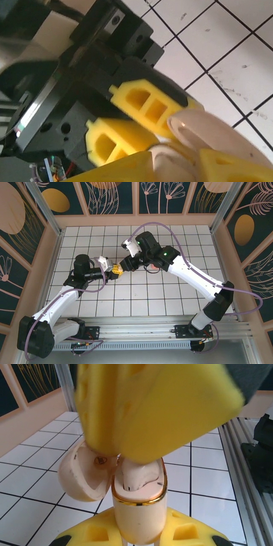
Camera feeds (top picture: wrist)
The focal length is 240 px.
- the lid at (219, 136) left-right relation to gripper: right
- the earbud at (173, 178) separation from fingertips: 0.005 metres
